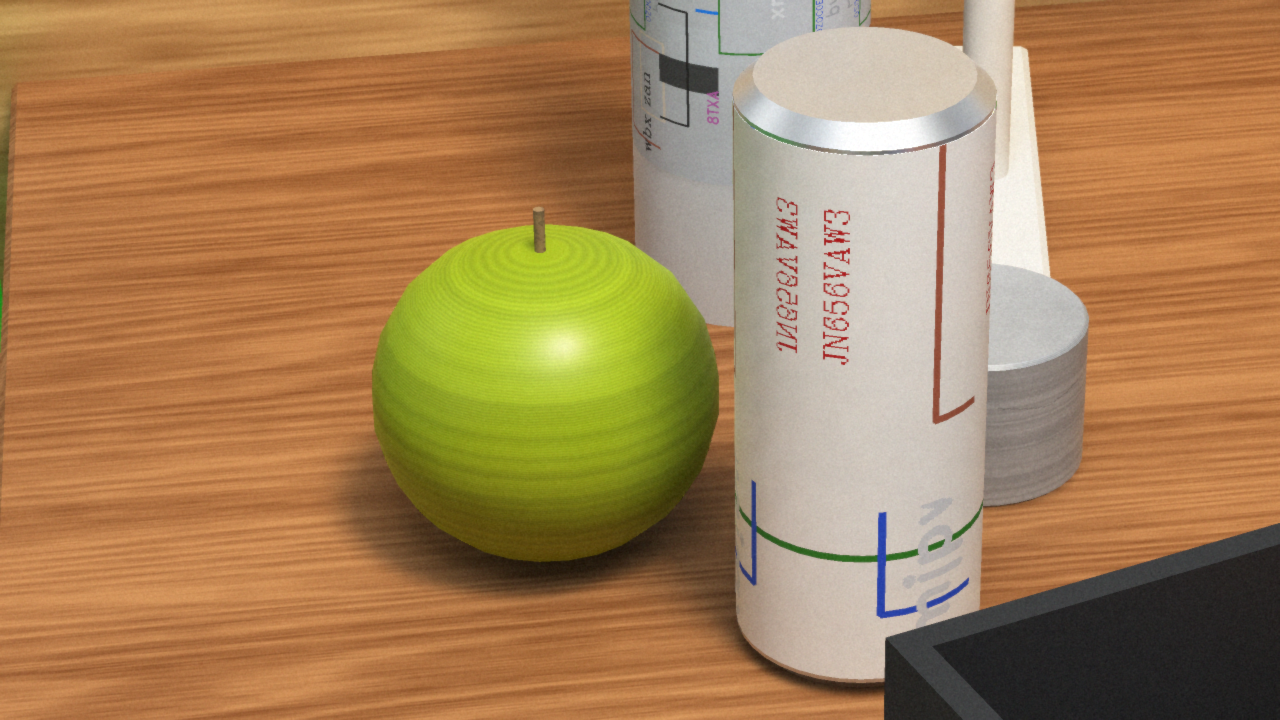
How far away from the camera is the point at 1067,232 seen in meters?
0.93

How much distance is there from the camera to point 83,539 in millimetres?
808

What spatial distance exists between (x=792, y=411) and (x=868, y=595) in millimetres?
45

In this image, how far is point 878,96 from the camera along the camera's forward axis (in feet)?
2.28

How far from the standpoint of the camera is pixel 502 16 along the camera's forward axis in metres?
1.03

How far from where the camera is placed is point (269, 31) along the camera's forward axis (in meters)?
1.02

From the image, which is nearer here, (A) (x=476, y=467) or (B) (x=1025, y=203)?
(A) (x=476, y=467)

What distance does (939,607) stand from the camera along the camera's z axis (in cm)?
74.3

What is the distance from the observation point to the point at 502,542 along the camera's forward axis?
0.77 metres

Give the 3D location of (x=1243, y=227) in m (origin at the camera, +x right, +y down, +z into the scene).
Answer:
(0.160, -0.035, 0.929)

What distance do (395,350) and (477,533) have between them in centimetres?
4.4

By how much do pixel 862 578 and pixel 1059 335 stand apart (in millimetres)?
101

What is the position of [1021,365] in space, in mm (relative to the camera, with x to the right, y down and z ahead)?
(86, 1, 794)

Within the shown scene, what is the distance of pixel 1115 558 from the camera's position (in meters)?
0.79

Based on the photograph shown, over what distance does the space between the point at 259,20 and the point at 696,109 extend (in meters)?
0.21

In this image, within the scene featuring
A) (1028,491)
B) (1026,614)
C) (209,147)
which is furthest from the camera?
(209,147)

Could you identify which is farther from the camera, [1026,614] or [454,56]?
[454,56]
